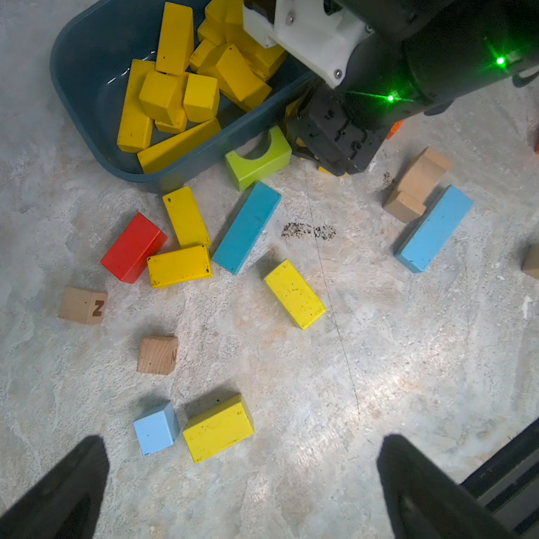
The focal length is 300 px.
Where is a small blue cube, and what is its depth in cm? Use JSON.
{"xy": [156, 427], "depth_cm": 26.9}
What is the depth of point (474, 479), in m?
0.29
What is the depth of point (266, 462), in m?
0.29
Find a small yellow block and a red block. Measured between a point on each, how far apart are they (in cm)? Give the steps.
Small yellow block: at (180, 266), depth ≈ 28.4 cm
Red block: at (141, 240), depth ≈ 28.7 cm
Offset across the image ≈ 4.4 cm
Depth offset = 28.7 - 28.4 = 0.3 cm
Distance = √(offset across the image² + depth offset²) = √(4.4² + 0.3²) = 4.4 cm
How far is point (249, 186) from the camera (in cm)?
32.0
